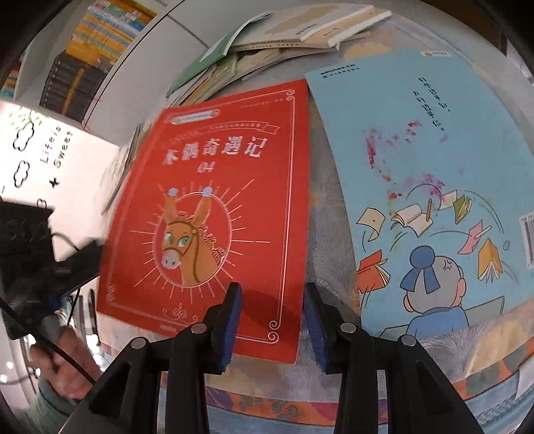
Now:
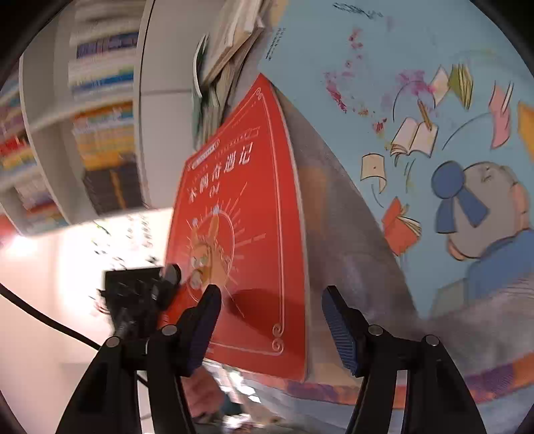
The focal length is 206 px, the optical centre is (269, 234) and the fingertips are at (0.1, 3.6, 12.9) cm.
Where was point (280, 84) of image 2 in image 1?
[321, 103]
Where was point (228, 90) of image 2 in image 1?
[255, 69]
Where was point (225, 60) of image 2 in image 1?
[279, 45]
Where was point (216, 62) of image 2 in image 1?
[270, 40]
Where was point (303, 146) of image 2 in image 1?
[313, 165]
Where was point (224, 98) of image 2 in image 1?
[245, 72]
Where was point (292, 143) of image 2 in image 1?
[310, 162]
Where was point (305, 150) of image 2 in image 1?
[315, 170]
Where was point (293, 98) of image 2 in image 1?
[327, 122]
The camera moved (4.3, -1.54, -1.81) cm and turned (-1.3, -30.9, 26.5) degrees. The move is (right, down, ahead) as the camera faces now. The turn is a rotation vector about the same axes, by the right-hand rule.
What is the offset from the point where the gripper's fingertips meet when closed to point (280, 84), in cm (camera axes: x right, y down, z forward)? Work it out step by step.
Same point in image 1: (321, 103)
Lens distortion: large, but it has little effect on this depth
Corrected for the turn = (321, 103) rotated by (1.3, 30.9, -26.5) degrees = (374, 23)
Shift in x = 374 − 280 = 94 px
Pixels from centre = 374 − 269 = 105 px
Depth = (focal length × move right − pixels from centre × move ahead) / shift = (206 × 4.3 − 105 × (-1.81)) / 94 = (885.8 − (-190.05)) / 94 = 1075.85 / 94 = 11.4 cm
Right of the camera ≈ 0.8 cm
Down from the camera ≈ -10.3 cm
From the fingertips = (right, down, depth) − fingertips = (0.8, -10.3, 11.4) − (0.1, 3.6, 12.9) = (0.7, -13.9, -1.5) cm
Between the fingers? no
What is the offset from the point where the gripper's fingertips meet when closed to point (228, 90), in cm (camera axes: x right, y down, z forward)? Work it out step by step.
Same point in image 1: (255, 69)
Lens distortion: too large to triangulate
Estimated depth ≈ 19.0 cm
Right of the camera ≈ -4.6 cm
Down from the camera ≈ -16.4 cm
From the fingertips = (right, down, depth) − fingertips = (-4.6, -16.4, 19.0) − (0.1, 3.6, 12.9) = (-4.7, -20.0, 6.1) cm
Between the fingers? no
